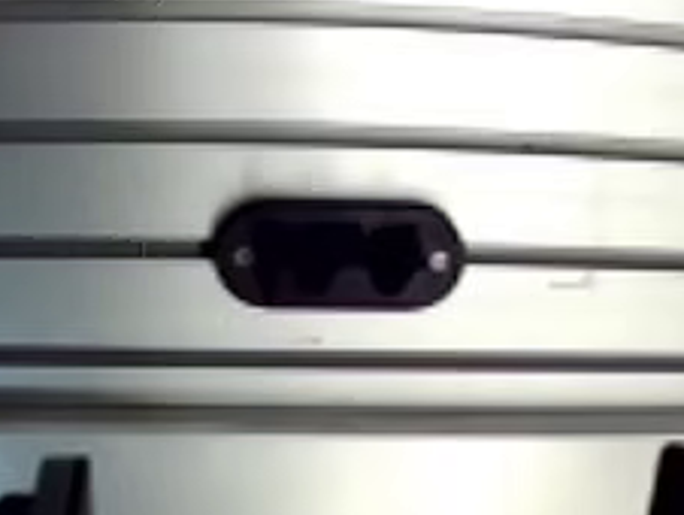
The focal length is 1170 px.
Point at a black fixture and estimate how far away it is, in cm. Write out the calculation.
Location: (337, 252)
Opposite edges: (204, 250), (467, 257)
Apparent size = √((467 − 204)² + (257 − 250)²) = 263 px
Physical size ≈ 11.0 cm
Depth = focal length × physical size ÷ apparent size = 1170 × 11.0 ÷ 263 = 48.9 cm
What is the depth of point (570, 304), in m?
0.492
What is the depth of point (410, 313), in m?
0.494
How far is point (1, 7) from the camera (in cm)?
44.5
